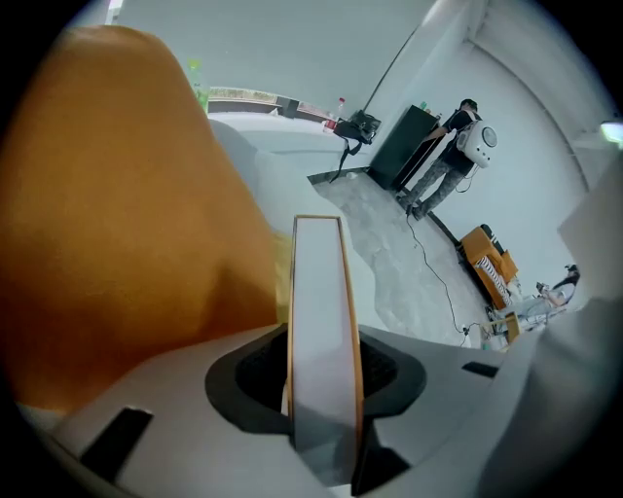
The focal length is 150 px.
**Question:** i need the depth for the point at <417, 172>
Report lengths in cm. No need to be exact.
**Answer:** 179

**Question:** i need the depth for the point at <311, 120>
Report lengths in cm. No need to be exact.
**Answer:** 82

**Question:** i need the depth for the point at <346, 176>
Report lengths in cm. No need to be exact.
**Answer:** 135

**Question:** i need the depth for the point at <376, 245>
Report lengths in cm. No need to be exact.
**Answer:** 91

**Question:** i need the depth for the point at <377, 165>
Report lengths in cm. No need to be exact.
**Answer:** 159

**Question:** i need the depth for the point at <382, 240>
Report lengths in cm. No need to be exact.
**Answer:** 97

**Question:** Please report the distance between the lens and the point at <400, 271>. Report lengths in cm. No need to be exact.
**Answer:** 86

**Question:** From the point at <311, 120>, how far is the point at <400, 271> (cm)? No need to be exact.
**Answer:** 119

